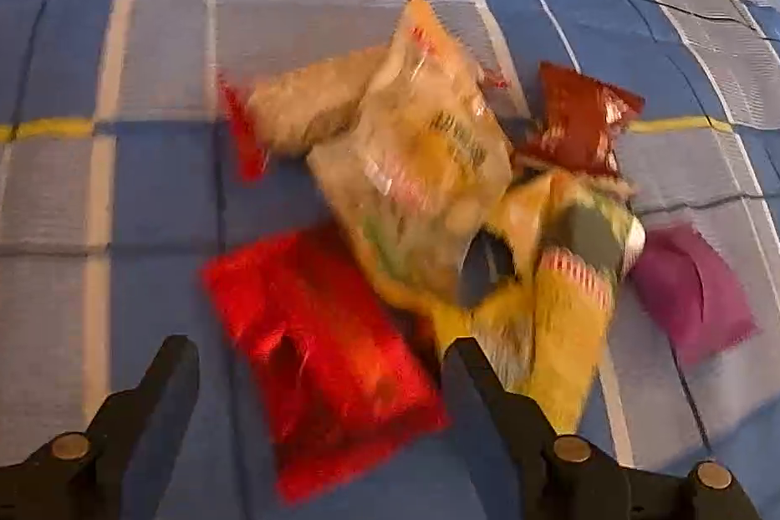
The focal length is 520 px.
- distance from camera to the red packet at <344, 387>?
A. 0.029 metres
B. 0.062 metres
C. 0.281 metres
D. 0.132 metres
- D
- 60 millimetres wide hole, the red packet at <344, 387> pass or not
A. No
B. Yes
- B
